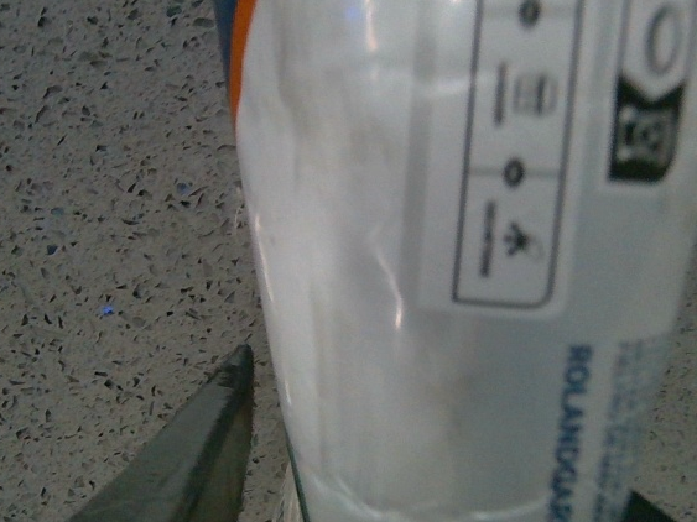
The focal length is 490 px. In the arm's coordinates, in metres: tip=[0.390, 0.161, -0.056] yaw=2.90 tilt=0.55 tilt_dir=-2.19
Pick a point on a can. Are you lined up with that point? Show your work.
Can: at (425, 257)
Going straight down, the gripper lands at: (304, 333)
Offset right in the image: about -0.005 m (measured in the arm's xy plane; from this camera angle, the point appears right of the landing spot)
Offset up in the image: about 0.023 m
Image right, in the arm's axes = (cos(yaw), sin(yaw)) = (cos(2.90), sin(2.90)) = (-0.971, 0.239)
Image up, in the arm's axes = (-sin(yaw), cos(yaw)) = (-0.239, -0.971)
Move = offset right * image right + offset up * image up = -0.005 * (-0.971, 0.239) + 0.023 * (-0.239, -0.971) = (-0.001, -0.024) m
New position = tip + move = (0.390, 0.161) + (-0.001, -0.024) = (0.389, 0.137) m
Length of the move = sqrt((-0.001)^2 + (-0.024)^2) = 0.024 m
Lined up (within 0.02 m)? 0.024 >= 0.02, so no
